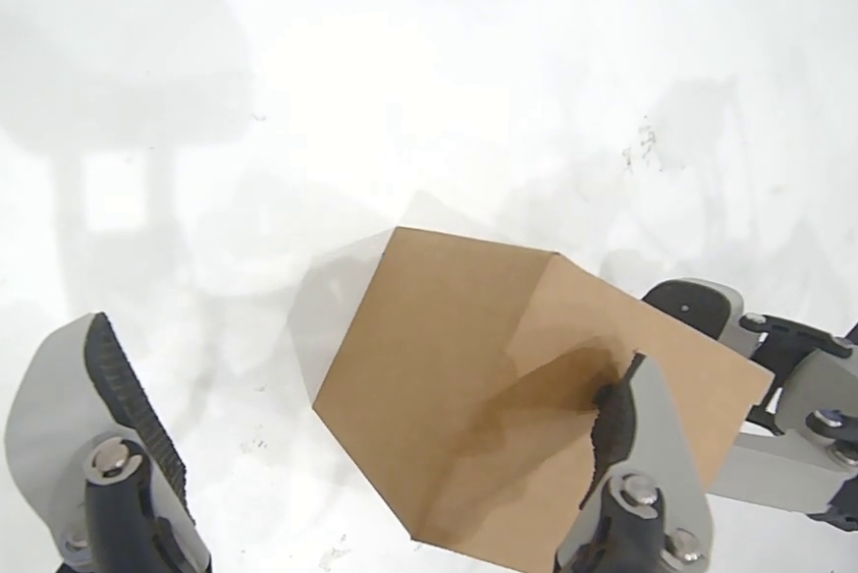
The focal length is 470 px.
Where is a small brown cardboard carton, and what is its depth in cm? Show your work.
Pixel: (475, 356)
Edge pixels: (447, 547), (597, 278)
Apparent size = sqrt((597 - 447)**2 + (547 - 278)**2) = 308 px
Actual size ~ 8.1 cm
Depth = focal length * actual size / apparent size = 470 * 8.1 / 308 = 12.4 cm
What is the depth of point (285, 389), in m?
0.181
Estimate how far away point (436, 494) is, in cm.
12.2
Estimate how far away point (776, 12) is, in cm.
24.3
